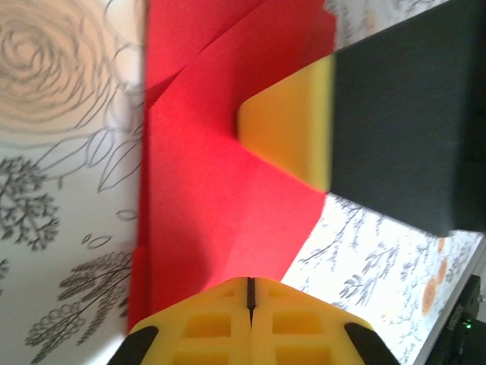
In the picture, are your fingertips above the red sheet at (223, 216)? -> No.
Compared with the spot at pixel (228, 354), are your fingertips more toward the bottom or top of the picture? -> The fingertips are closer to the top edge than the spot at pixel (228, 354).
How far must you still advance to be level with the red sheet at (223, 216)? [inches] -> Looks like 0.9 in.
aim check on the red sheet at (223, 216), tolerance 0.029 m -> yes
